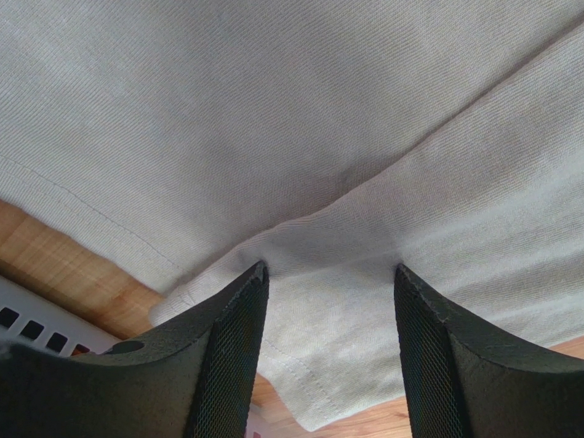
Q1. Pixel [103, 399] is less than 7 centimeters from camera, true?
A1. yes

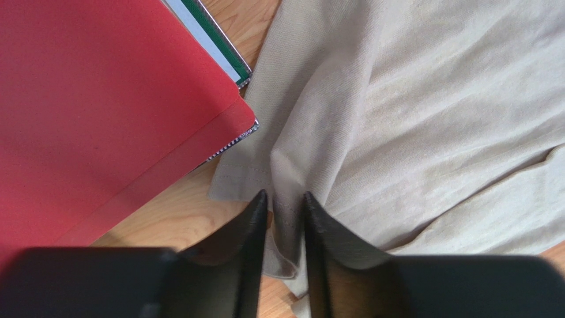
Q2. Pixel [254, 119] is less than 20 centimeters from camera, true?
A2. yes

